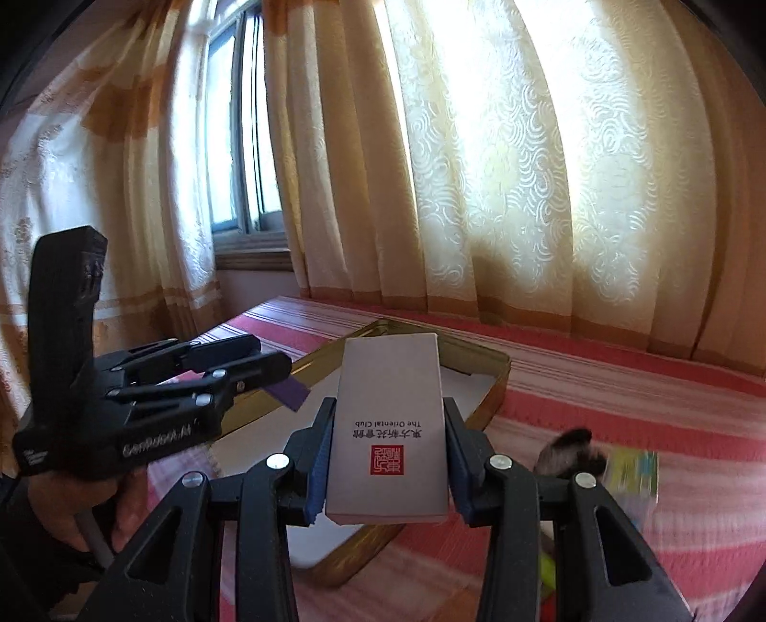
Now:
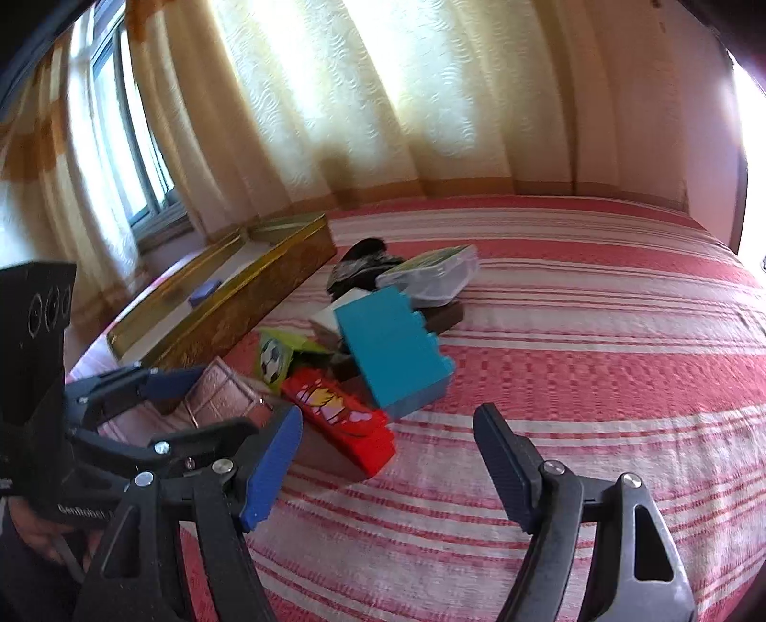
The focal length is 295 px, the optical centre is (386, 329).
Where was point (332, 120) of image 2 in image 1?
[501, 219]
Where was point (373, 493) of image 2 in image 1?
out of view
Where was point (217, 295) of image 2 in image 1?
hidden
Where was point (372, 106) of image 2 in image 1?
[555, 227]
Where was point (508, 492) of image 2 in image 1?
on the gripper
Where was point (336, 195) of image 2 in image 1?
[478, 302]
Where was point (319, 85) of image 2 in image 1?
[497, 174]
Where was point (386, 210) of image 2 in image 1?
[534, 341]
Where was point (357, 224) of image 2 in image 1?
[509, 352]
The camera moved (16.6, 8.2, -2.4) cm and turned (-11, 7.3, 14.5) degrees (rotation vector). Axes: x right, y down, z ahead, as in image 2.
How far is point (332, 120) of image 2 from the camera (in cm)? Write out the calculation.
Same point in image 1: (501, 219)
Lens distortion: too large to triangulate
Depth by eye: about 40.9 cm
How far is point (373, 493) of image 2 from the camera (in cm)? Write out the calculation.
Same point in image 1: out of view, so can't triangulate
Depth by eye: about 12.5 cm
